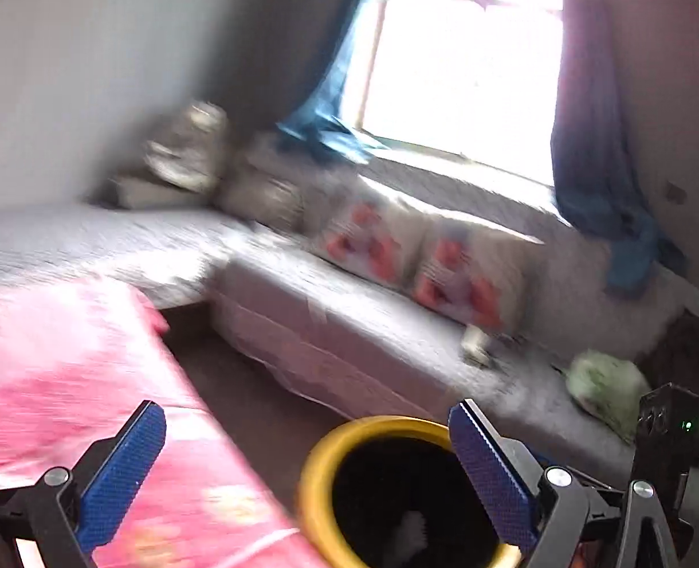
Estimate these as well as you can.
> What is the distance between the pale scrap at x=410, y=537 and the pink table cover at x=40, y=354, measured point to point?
0.564 m
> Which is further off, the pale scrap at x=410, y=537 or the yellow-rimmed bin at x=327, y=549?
The pale scrap
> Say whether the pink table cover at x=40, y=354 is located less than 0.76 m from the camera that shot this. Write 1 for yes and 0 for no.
1
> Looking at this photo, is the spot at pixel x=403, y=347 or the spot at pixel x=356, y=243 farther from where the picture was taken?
The spot at pixel x=356, y=243
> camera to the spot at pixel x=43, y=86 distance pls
1.004 m
